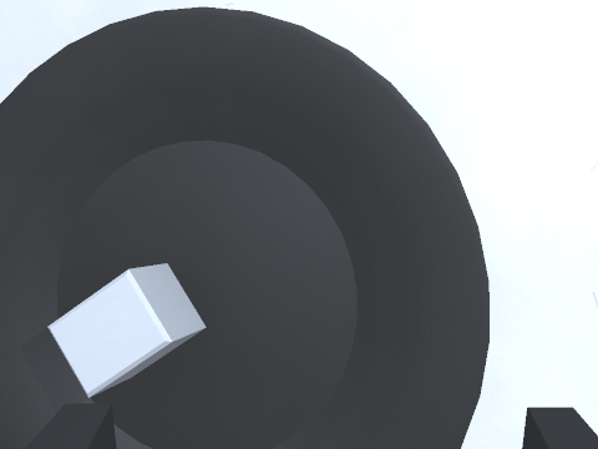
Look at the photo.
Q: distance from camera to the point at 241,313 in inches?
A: 9.2 in
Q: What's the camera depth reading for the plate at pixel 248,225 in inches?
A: 9.2 in
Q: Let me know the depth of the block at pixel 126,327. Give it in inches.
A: 8.3 in
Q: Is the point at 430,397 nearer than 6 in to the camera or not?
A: no
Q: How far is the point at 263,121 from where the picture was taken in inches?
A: 8.9 in
